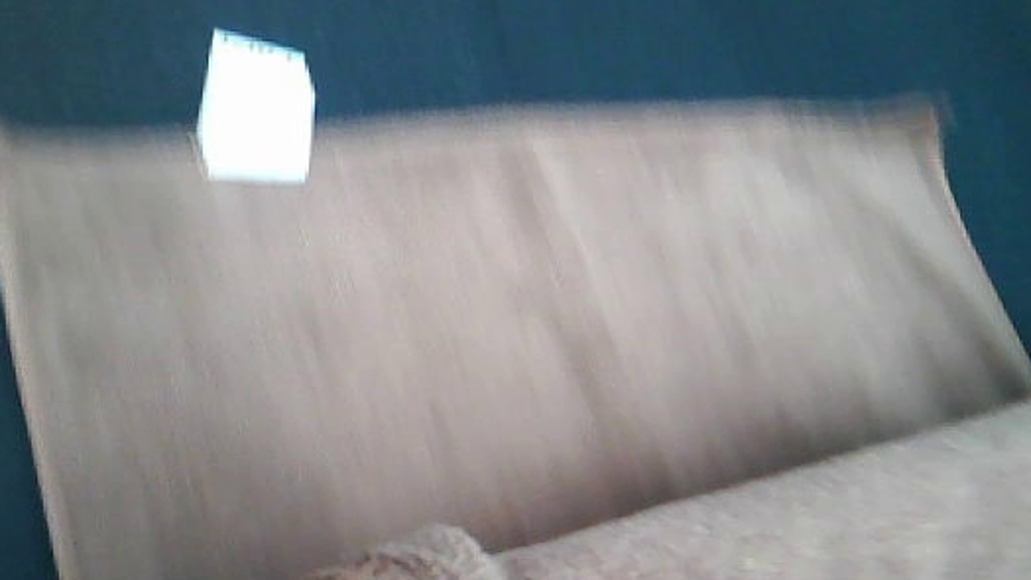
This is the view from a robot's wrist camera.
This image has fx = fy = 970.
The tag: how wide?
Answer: Approximately 3.2 centimeters
